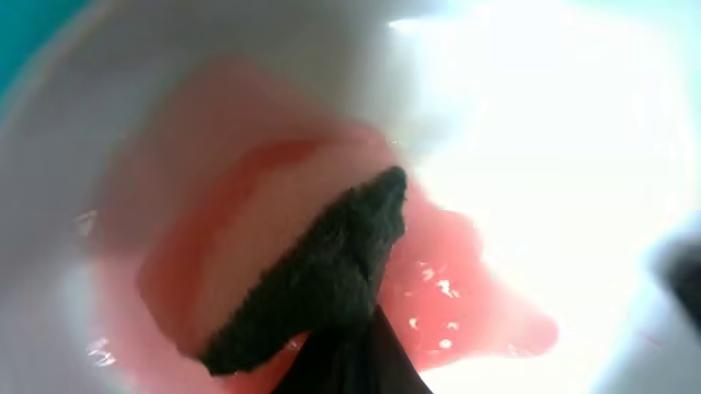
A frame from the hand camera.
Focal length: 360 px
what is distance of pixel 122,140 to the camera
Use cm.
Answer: I'd estimate 7.4cm.
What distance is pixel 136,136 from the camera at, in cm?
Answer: I'd say 7.4cm.
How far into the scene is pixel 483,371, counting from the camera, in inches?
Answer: It's about 4.2in away.
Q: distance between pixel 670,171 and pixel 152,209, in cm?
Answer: About 12.4cm apart.
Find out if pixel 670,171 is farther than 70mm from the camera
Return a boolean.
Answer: True
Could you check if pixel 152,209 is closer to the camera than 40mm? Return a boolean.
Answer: False
